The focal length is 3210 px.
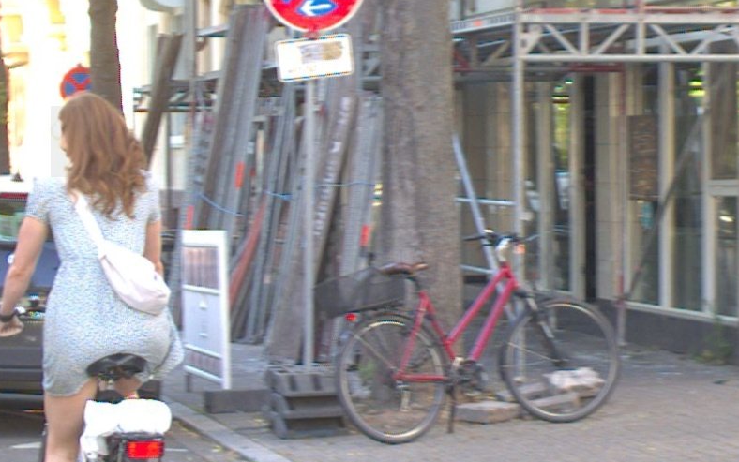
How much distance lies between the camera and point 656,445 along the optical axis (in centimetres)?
1703

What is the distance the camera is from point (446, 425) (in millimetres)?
17528

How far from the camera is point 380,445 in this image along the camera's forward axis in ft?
58.2

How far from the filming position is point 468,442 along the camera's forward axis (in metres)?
17.6

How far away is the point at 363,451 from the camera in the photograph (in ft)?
57.3
